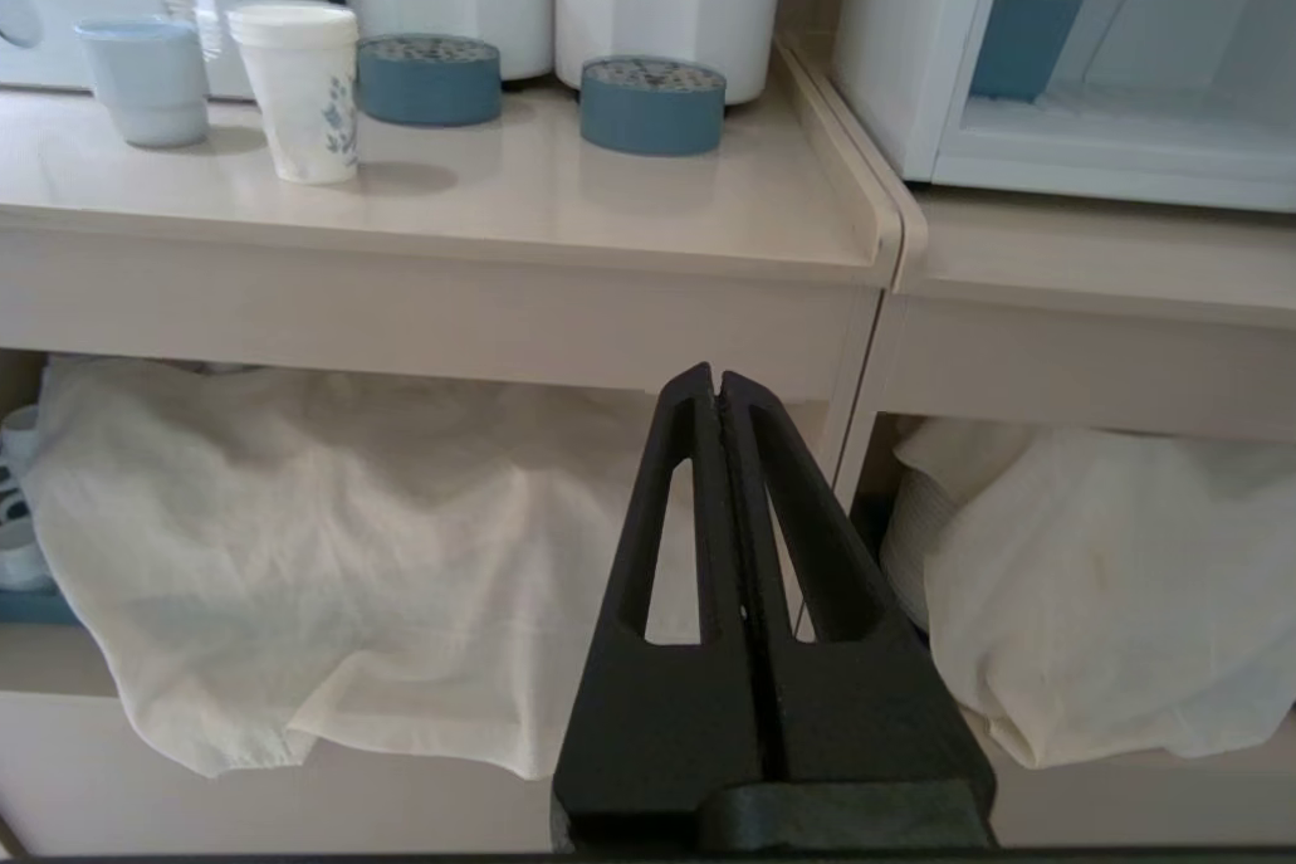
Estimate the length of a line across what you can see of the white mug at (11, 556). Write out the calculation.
Physical span ≈ 7.0 cm
Edges: (0, 526), (25, 590)
Apparent span = √((25 − 0)² + (590 − 526)²) = 69 px
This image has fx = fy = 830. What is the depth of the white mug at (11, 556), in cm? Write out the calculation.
Distance = focal length × physical span ÷ apparent span = 830 × 7.0 ÷ 69 = 84.2 cm
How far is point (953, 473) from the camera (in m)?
0.78
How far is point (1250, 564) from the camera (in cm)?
75.0
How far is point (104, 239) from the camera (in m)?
0.50
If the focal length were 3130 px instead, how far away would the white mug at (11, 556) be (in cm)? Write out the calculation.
Distance = focal length × physical span ÷ apparent span = 3130 × 7.0 ÷ 69 = 317.5 cm
